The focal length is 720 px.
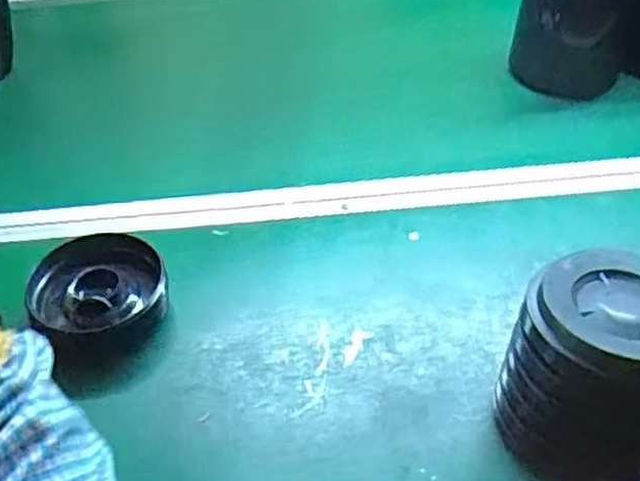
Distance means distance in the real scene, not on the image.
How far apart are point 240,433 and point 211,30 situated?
75.0 cm

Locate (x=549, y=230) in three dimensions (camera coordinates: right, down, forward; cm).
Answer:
(22.3, -0.8, 72.6)

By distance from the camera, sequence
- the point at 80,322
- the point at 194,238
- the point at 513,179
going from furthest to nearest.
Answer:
the point at 513,179 > the point at 194,238 > the point at 80,322

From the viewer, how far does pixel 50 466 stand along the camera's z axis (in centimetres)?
26.6

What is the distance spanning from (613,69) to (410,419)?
1.875 ft

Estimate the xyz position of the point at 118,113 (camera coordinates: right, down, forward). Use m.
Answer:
(-0.336, -0.209, 1.202)

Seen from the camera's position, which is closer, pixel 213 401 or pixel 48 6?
pixel 213 401

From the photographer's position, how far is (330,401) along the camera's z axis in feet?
1.921

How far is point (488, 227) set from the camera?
2.439ft

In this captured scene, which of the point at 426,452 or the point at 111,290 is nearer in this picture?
the point at 426,452

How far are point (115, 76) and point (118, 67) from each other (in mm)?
15

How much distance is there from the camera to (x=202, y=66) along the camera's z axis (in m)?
1.169

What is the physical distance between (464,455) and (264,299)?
0.749ft

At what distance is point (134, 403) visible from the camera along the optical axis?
1.876ft

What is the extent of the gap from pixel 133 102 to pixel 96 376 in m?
0.710

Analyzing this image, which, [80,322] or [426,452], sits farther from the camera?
[80,322]

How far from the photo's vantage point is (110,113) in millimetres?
1198

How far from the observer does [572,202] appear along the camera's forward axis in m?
0.757

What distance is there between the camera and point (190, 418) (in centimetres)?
56.6

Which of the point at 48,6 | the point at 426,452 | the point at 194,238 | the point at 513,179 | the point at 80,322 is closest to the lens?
the point at 426,452

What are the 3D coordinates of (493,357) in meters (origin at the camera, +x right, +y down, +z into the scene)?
(0.147, 0.101, 0.622)

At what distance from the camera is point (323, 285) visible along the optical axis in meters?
0.682
